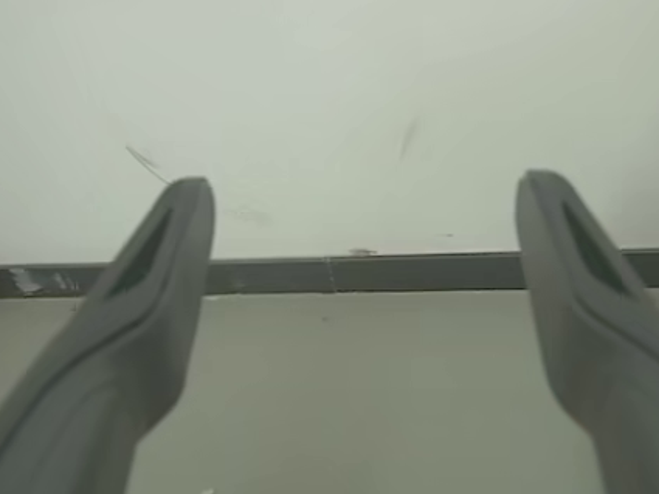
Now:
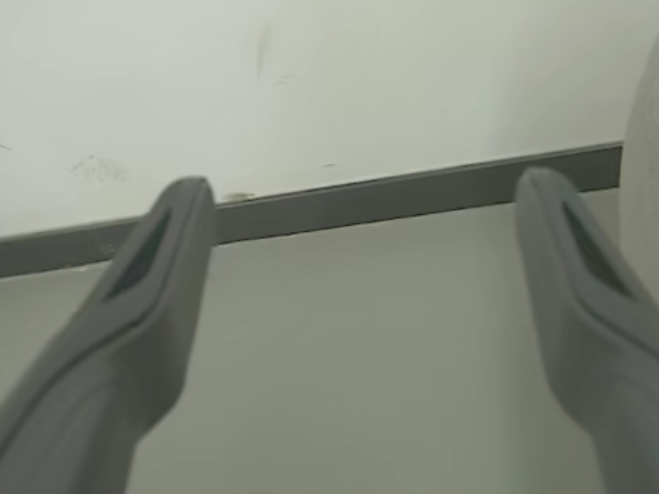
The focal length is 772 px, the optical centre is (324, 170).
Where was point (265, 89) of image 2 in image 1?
[407, 163]
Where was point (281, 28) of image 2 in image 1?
[431, 115]
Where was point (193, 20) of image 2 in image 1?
[356, 100]
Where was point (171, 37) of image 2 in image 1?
[334, 112]
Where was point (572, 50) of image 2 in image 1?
out of view
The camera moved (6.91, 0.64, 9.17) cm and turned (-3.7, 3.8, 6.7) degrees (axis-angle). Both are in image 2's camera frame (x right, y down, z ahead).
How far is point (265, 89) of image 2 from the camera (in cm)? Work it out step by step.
Match in image 1: (407, 163)
Lens distortion: small
With the camera's turn undone = (407, 163) rotated by (3.7, -3.8, -6.7) degrees = (351, 107)
Parallax in x = 351 - 265 = 86 px
Pixels from centre = 351 - 324 = 27 px
Depth = (focal length * move right - pixels from centre * move ahead) / parallax = (772 * 6.91 - 27 * 9.17) / 86 = (5334.52 - 247.59) / 86 = 5086.93 / 86 = 59.2 cm
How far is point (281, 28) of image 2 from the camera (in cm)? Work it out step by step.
Match in image 1: (431, 115)
Lens distortion: small
With the camera's turn undone = (431, 115) rotated by (3.7, -3.8, -6.7) degrees = (370, 56)
Parallax in x = 370 - 281 = 89 px
Pixels from centre = 370 - 324 = 46 px
Depth = (focal length * move right - pixels from centre * move ahead) / parallax = (772 * 6.91 - 46 * 9.17) / 89 = (5334.52 - 421.82) / 89 = 4912.7 / 89 = 55.2 cm
